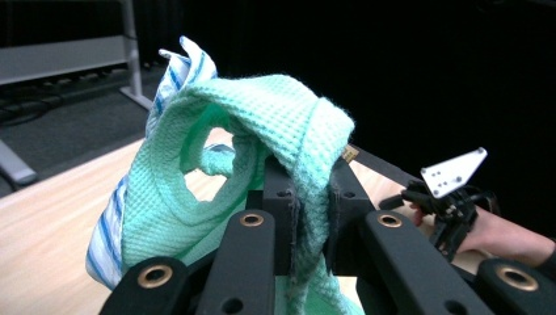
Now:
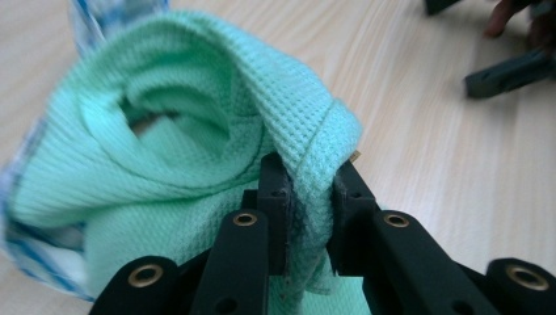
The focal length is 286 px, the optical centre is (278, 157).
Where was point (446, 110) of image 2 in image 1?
hidden
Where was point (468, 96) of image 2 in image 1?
hidden
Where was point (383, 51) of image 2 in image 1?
hidden
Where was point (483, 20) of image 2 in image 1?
[411, 215]
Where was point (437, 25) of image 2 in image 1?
hidden
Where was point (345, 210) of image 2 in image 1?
on the gripper
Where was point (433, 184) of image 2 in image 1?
hidden
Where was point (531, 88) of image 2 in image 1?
hidden
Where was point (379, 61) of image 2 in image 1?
hidden
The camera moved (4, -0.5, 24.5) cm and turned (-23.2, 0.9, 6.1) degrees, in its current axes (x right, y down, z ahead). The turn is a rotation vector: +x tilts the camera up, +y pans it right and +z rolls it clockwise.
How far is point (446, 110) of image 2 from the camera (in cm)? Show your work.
In image 1: hidden, so can't triangulate
Depth ~ 19.3 cm
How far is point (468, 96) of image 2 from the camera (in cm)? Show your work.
In image 1: hidden, so can't triangulate
Depth ~ 20.3 cm
